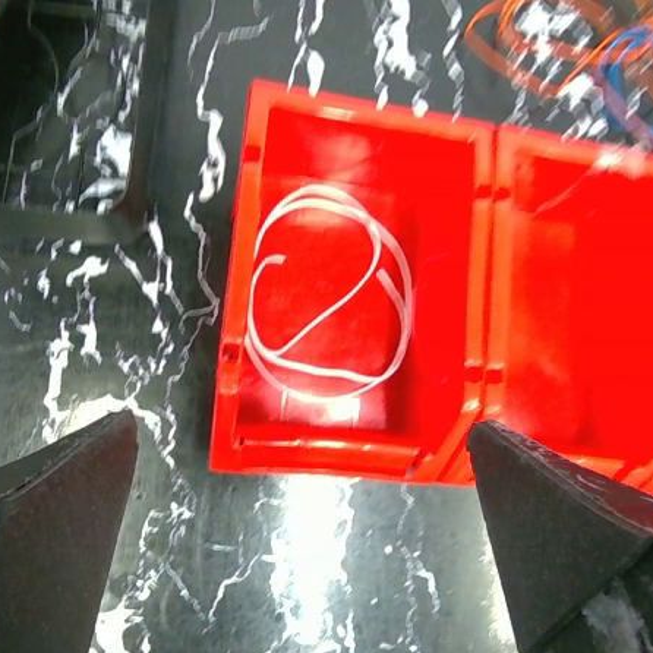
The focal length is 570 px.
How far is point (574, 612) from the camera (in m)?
0.095
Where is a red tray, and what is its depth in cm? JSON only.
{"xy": [418, 172], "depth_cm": 30.8}
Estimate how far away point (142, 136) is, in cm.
27.0
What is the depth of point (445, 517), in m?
0.338
